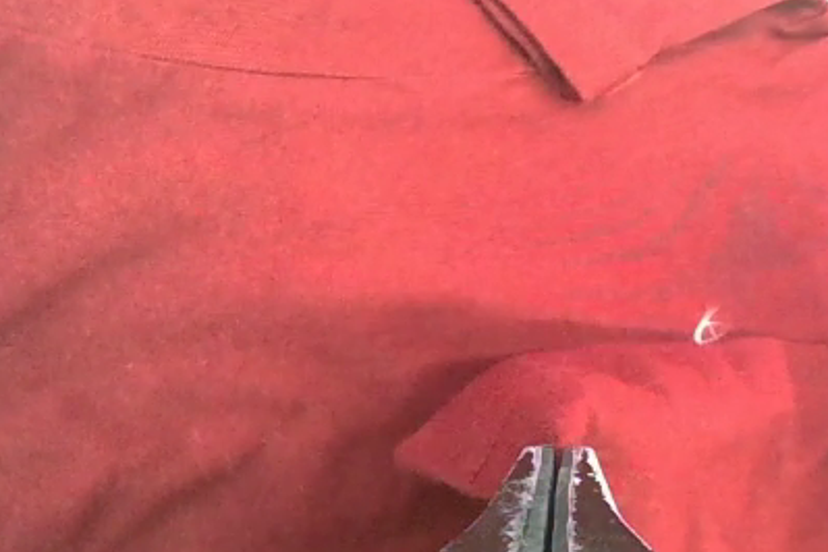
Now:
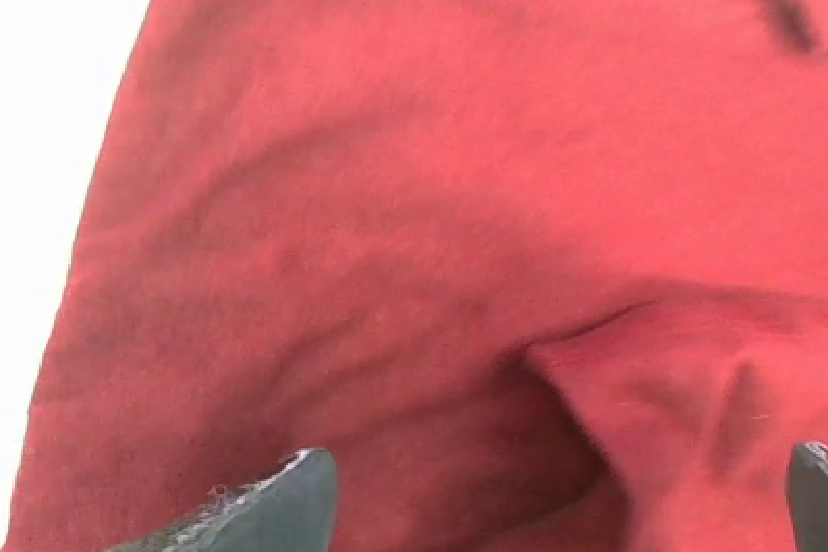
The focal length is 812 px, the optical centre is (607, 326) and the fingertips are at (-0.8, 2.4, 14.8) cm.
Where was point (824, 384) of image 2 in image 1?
[664, 416]
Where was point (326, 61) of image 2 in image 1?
[75, 199]
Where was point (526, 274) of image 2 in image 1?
[337, 366]
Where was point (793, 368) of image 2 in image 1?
[628, 407]
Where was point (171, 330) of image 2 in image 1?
out of view
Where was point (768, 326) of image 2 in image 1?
[588, 371]
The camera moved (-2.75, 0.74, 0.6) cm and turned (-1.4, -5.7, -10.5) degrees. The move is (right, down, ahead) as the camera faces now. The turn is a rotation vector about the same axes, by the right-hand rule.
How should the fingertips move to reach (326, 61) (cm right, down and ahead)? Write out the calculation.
In image 1: (75, 199)
Lens distortion: small
With the camera's turn undone = (75, 199) rotated by (1.4, 5.7, 10.5) degrees = (212, 103)
Parallax in x = 212 − 326 = -114 px
Pixels from centre = 212 − 607 = -395 px
Depth = (focal length × move right − pixels from centre × move ahead) ÷ parallax = (812 × (-2.75) − (-395) × 0.6) ÷ (-114) = (-2233 − (-237)) ÷ (-114) = -1996 ÷ (-114) = 17.5 cm
Right of the camera = (x − centre x) × depth ÷ focal length = (326 − 607) × 17.5 ÷ 812 = -6.1 cm
Down from the camera = (y − centre y) × depth ÷ focal length = (61 − 326) × 17.5 ÷ 812 = -5.7 cm
From the fingertips = (right, down, depth) − fingertips = (-6.1, -5.7, 17.5) − (-0.8, 2.4, 14.8) = (-5.3, -8.1, 2.7) cm
Between the fingers? no
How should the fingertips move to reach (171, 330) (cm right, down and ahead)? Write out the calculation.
In image 1: out of view, so can't triangulate
Estimated depth ≈ 16.4 cm
Right of the camera = (x − centre x) × depth ÷ focal length = (171 − 607) × 16.4 ÷ 812 = -8.8 cm
Down from the camera = (y − centre y) × depth ÷ focal length = (330 − 326) × 16.4 ÷ 812 = 0.1 cm
From the fingertips = (right, down, depth) − fingertips = (-8.8, 0.1, 16.4) − (-0.8, 2.4, 14.8) = (-8.0, -2.3, 1.6) cm
Between the fingers? no
